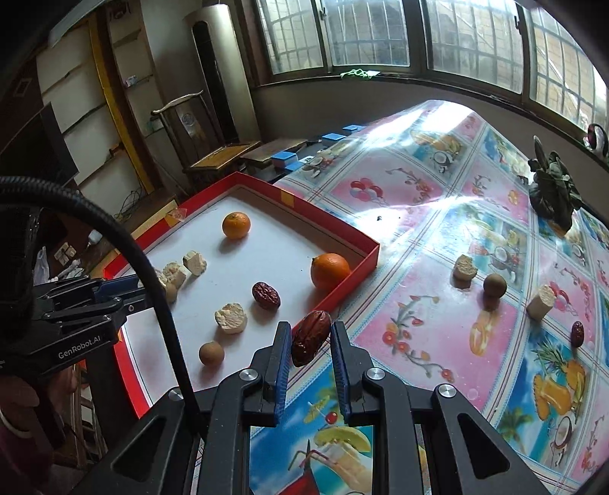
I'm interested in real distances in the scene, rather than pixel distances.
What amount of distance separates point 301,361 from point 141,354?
0.191m

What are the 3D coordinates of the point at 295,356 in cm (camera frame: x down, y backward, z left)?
(4.4, -11.4, 0.6)

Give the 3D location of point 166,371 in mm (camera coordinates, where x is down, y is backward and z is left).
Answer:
(95, -177, 131)

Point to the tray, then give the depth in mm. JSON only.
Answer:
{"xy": [342, 293], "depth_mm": 197}

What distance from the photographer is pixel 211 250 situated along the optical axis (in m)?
0.268

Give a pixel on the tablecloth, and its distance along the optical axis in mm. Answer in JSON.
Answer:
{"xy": [437, 213], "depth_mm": 270}

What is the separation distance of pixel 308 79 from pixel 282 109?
377 mm

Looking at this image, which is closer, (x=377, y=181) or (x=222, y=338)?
(x=222, y=338)

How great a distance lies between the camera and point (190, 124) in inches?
49.21

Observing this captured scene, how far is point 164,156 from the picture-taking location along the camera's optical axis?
147.9 centimetres

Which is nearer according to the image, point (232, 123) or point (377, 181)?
point (377, 181)

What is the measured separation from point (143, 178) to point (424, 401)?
2112 millimetres

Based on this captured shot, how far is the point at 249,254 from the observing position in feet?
0.834

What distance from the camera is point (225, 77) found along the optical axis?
3.947ft

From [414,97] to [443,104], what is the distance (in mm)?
798

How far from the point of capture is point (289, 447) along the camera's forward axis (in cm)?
13.3

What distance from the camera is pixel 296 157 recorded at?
38.7 cm

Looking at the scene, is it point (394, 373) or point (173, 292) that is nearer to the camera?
point (394, 373)

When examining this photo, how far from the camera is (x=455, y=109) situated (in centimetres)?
35.1
